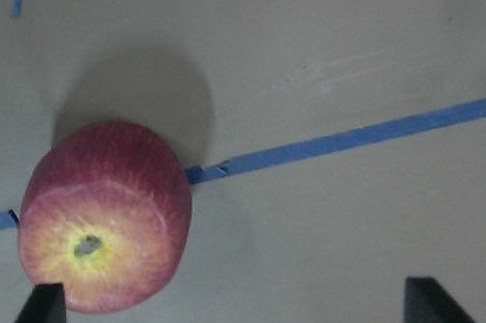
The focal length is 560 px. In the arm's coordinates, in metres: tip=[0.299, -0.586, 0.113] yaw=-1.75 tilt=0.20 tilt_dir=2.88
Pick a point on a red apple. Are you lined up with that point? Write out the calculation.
Red apple: at (107, 200)
Going straight down, the gripper lands at: (218, 137)
Offset right in the image ≈ -0.045 m
Offset up in the image ≈ 0.000 m
Image right, in the arm's axes = (cos(yaw), sin(yaw)) = (cos(-1.75), sin(-1.75)) = (-0.178, -0.984)
Image up, in the arm's axes = (-sin(yaw), cos(yaw)) = (0.984, -0.178)
Move = offset right × image right + offset up × image up = -0.045 × (-0.178, -0.984) + 0.000 × (0.984, -0.178) = (0.008, 0.044) m
New position = tip + move = (0.299, -0.586) + (0.008, 0.044) = (0.307, -0.542) m
Length of the move = √(0.008² + 0.044²) = 0.045 m
Lined up (within 0.02 m)? 0.045 ≥ 0.02, so no
